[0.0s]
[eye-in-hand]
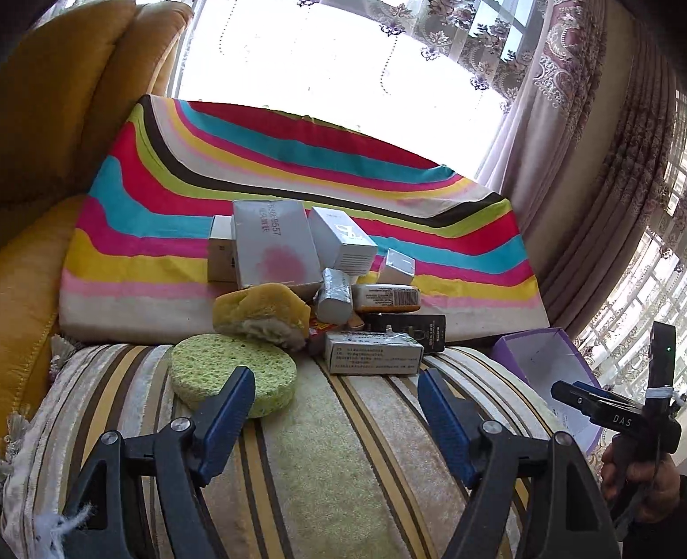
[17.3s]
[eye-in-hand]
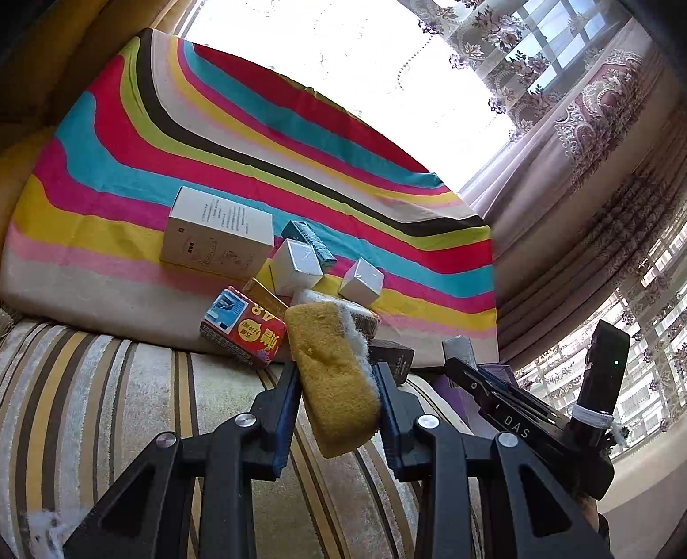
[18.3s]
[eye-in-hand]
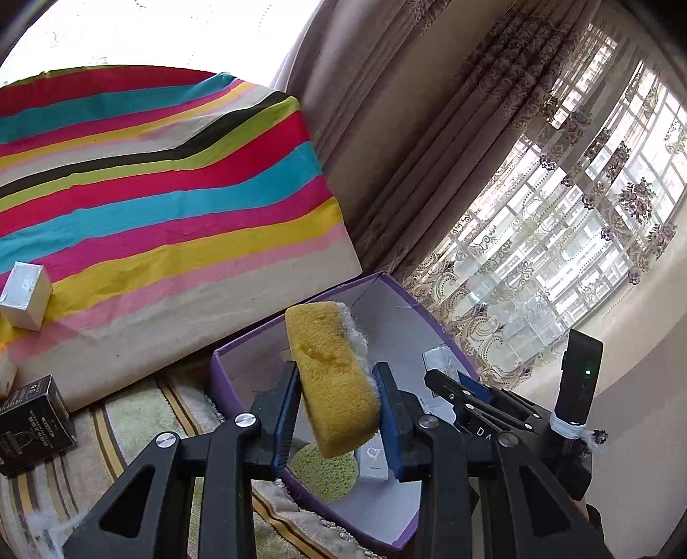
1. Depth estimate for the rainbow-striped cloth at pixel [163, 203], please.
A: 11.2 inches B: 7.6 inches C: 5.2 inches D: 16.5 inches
A
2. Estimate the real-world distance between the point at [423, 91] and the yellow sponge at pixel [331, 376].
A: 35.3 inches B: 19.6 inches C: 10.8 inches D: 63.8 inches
A
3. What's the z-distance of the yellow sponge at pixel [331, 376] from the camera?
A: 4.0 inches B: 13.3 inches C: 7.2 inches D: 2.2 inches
A
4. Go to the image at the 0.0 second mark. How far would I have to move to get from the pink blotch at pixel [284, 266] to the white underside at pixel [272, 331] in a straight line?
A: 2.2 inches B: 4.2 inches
A
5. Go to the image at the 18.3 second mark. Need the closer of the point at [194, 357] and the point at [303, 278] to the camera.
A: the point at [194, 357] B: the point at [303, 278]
A
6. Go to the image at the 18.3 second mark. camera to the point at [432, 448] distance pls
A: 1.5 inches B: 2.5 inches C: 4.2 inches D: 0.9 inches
B
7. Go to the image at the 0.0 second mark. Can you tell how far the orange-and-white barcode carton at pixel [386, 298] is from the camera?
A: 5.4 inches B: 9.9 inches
B
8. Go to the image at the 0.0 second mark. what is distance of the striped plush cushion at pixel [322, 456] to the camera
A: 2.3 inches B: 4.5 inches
B
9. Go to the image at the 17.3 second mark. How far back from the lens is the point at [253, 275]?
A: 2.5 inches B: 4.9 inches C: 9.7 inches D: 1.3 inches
C
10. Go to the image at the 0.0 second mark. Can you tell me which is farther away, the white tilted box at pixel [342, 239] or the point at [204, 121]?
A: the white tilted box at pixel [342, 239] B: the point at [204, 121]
B
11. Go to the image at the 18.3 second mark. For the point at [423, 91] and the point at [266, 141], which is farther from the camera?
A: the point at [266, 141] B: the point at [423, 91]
B
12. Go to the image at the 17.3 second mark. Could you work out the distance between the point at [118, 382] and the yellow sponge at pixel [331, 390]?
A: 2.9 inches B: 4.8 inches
B
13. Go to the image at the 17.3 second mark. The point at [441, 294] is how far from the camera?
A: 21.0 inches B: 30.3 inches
A
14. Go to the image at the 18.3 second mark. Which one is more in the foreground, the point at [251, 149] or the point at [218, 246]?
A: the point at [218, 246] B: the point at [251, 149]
A
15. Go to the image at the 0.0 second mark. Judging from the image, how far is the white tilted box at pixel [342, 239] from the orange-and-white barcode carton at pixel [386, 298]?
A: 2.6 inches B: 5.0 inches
A
